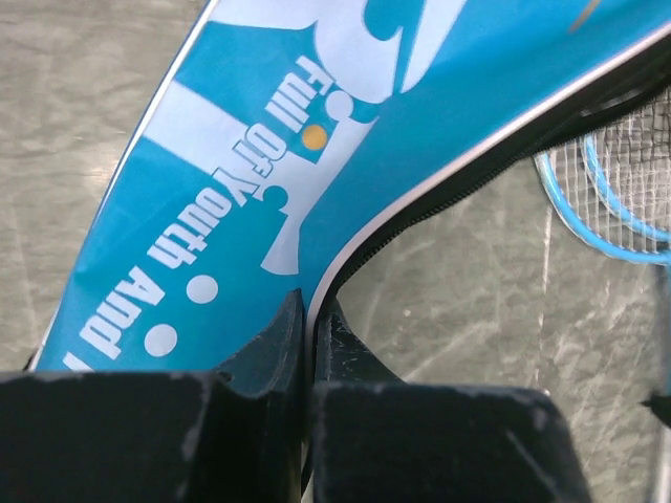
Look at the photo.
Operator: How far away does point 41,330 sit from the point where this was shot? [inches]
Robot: 8.6 inches.
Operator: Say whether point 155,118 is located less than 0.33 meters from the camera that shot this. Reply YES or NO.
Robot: YES.
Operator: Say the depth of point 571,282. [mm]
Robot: 286 millimeters.
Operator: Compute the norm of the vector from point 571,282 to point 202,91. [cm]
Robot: 26.5 centimeters.
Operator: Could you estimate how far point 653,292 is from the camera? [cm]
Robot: 30.3 centimeters.
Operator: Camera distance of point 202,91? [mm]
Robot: 170 millimeters.
